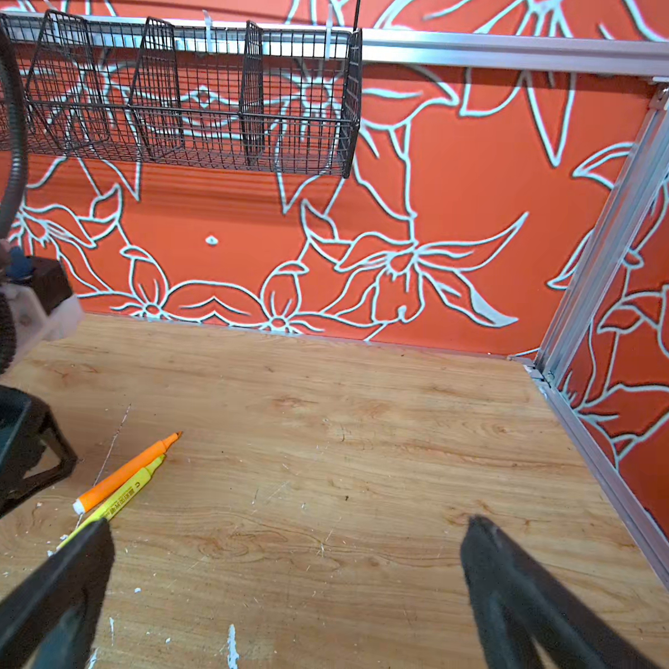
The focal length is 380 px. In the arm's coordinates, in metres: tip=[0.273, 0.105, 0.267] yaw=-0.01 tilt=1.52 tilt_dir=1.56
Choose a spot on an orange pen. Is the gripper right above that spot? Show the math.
Orange pen: pixel (86, 503)
Going straight down, the gripper lands: below the image
Error right in the image ≈ -0.191 m
Error up in the image ≈ 0.179 m
Image right, in the arm's axes = (cos(yaw), sin(yaw)) = (cos(-0.01), sin(-0.01)) = (1.000, -0.010)
Image up, in the arm's axes = (-sin(yaw), cos(yaw)) = (0.010, 1.000)
Move = error right · image right + error up · image up = -0.191 · (1.000, -0.010) + 0.179 · (0.010, 1.000) = (-0.189, 0.181) m
New position = tip + move = (0.273, 0.105) + (-0.189, 0.181) = (0.084, 0.286) m
Distance to move = √((-0.189)² + 0.181²) = 0.262 m
Lined up (within 0.02 m)? 0.262 ≥ 0.02, so no
